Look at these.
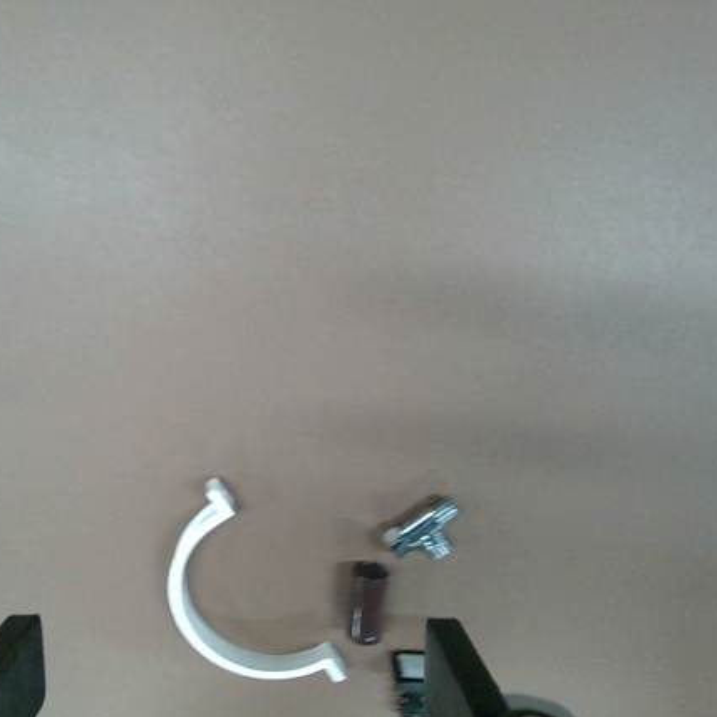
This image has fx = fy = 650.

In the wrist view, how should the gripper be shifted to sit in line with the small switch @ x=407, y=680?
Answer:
To center the small switch @ x=407, y=680 on the tool axis, the gripper moves 118 millimetres to the right and 192 millimetres down.
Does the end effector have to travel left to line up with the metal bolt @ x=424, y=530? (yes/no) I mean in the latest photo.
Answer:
no
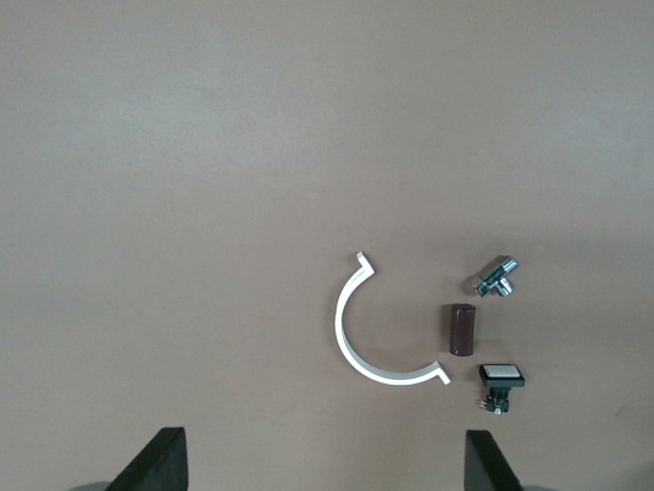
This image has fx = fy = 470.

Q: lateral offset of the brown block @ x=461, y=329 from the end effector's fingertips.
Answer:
With respect to the gripper tips, the lateral displacement of the brown block @ x=461, y=329 is 141 millimetres to the right.
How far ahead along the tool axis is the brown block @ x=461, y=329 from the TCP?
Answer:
Along the tool axis, the brown block @ x=461, y=329 sits beyond the tool tip by 417 millimetres.
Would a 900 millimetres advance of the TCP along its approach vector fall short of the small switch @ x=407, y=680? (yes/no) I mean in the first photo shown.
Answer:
no
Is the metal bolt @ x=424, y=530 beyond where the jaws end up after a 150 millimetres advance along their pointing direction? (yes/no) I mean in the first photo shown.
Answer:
yes
